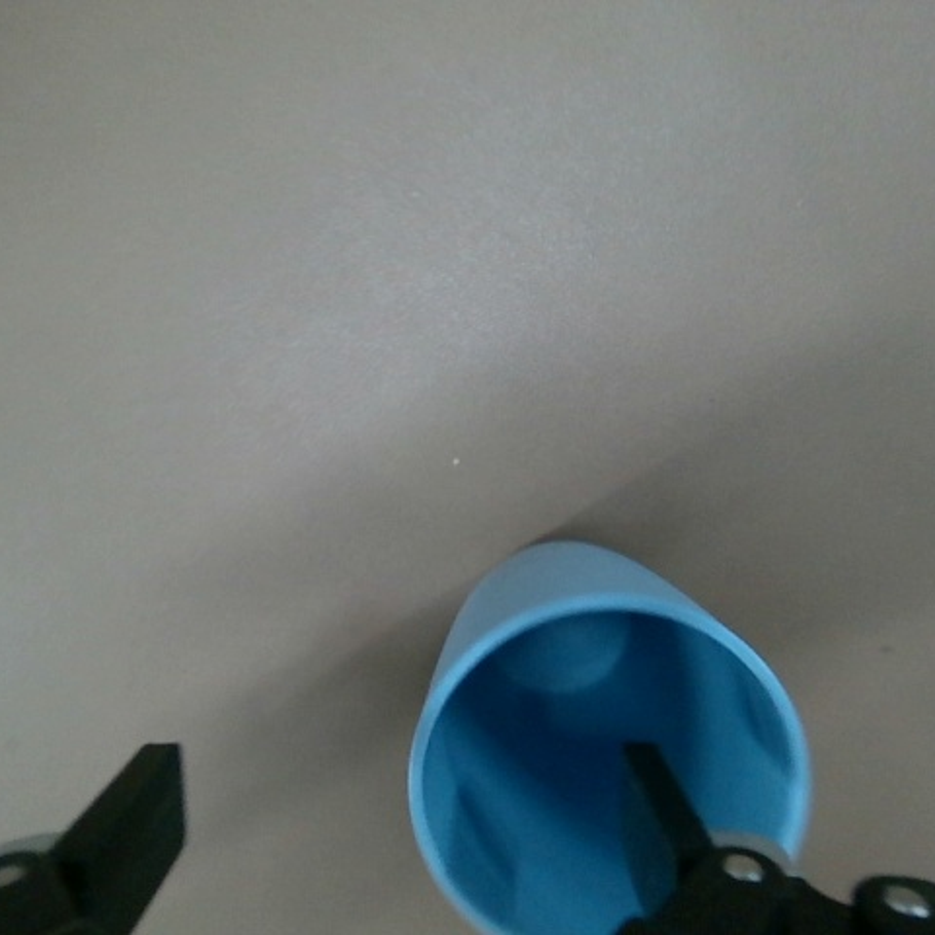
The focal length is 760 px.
Prompt: Tell me how far into the scene the blue cup at [575, 657] sits, measured from the camera.
Response: Estimated at 9.7 inches.

Prompt: what sideways move puts the gripper in line with the blue cup at [575, 657]?
Response: Around 2.0 inches right.

